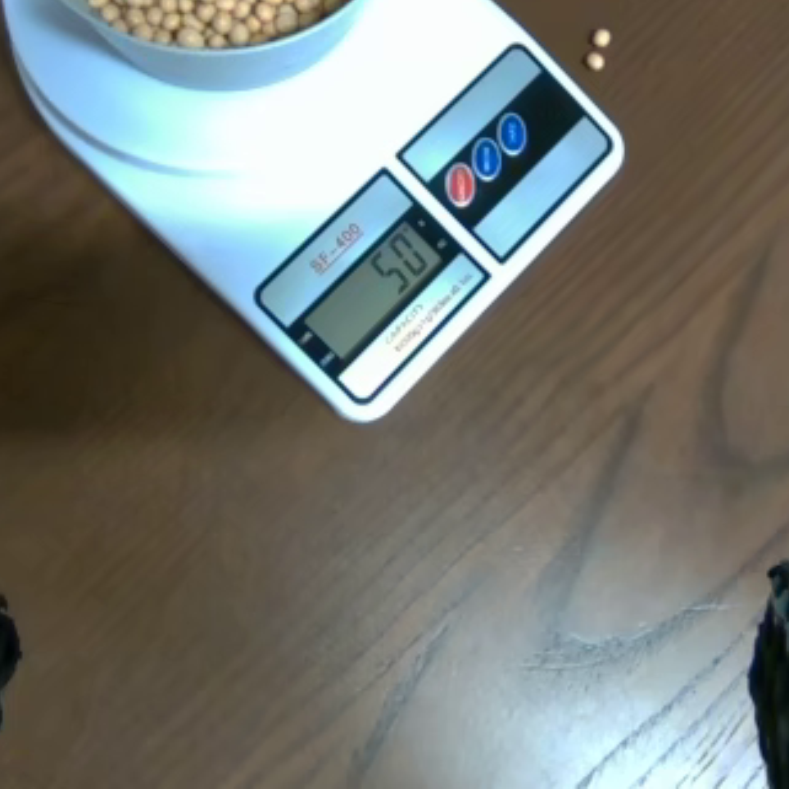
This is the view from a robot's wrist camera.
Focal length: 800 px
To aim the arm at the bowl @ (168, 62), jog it 6.4 centimeters left and 4.5 centimeters up.
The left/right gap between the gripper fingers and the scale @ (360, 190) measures 1.0 centimeters left.
